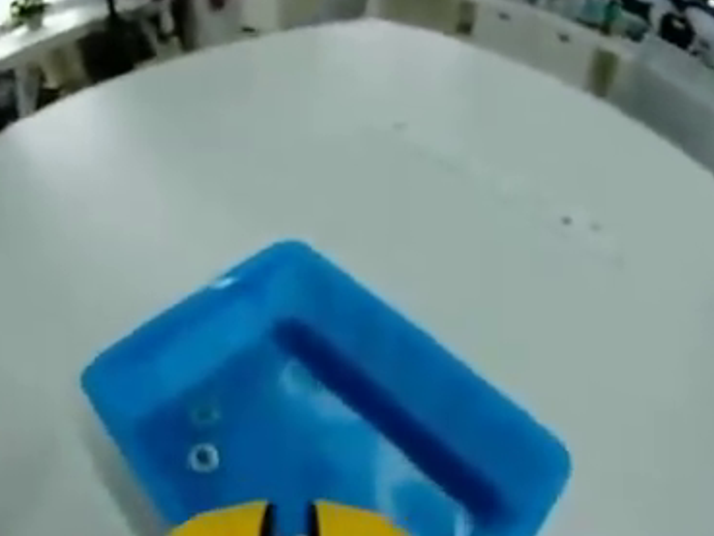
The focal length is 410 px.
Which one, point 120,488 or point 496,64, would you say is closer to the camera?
point 120,488

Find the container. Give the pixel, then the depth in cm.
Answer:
(436, 418), 17.9 cm

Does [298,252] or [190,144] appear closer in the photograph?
[298,252]

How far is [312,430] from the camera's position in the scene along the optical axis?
0.186m

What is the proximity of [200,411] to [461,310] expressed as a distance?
0.546 ft

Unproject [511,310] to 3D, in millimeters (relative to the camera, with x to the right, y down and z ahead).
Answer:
(104, 26, 260)

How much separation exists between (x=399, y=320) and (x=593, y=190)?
35.3 centimetres

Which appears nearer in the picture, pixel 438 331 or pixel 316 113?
pixel 438 331

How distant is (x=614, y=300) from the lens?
27.9 cm

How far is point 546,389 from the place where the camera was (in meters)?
0.218

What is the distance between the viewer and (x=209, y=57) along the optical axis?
24.90 inches

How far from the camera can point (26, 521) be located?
12.3 cm

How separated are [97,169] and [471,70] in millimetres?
615

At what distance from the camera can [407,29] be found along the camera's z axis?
34.32 inches

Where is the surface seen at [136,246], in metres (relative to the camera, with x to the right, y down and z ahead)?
(-0.160, -0.018, 0.270)

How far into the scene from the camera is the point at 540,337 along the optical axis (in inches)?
9.70

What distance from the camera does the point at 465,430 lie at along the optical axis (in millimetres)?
168

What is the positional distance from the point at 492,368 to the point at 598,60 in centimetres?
250.5
